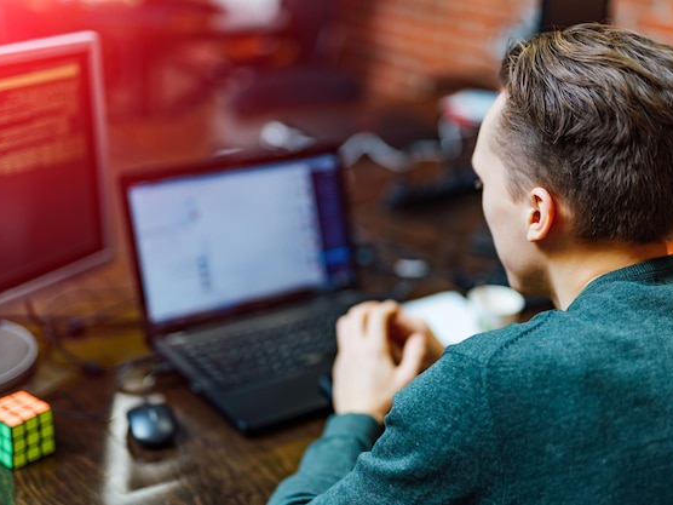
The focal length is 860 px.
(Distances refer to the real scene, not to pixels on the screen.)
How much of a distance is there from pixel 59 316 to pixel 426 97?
1768 millimetres

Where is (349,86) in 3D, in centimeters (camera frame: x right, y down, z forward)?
(6, -73, 375)

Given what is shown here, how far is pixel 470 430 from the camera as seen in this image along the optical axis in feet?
2.54

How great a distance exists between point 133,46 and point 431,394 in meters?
3.37

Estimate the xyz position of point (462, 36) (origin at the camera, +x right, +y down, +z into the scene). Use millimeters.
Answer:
(591, -1007, 4002)

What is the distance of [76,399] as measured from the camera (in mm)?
1211

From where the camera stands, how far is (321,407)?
1.23 meters

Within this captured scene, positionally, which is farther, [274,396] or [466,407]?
[274,396]

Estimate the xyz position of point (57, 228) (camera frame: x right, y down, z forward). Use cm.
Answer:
(-43, -4, 130)

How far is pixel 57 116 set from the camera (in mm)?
1235

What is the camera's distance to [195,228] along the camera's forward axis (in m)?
1.38

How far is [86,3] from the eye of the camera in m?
3.82

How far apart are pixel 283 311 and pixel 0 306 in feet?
1.50

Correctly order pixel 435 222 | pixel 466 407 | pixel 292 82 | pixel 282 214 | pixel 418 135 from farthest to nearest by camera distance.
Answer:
pixel 292 82 > pixel 418 135 > pixel 435 222 > pixel 282 214 > pixel 466 407

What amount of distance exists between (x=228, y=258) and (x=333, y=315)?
202 mm

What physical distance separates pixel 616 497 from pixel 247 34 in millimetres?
3550

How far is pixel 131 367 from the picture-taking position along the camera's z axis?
130cm

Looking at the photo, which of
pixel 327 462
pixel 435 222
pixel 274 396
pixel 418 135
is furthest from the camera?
pixel 418 135

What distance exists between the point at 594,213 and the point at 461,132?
58.3 inches

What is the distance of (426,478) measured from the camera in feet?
2.64

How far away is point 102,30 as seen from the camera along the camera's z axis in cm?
372

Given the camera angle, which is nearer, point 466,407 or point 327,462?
point 466,407
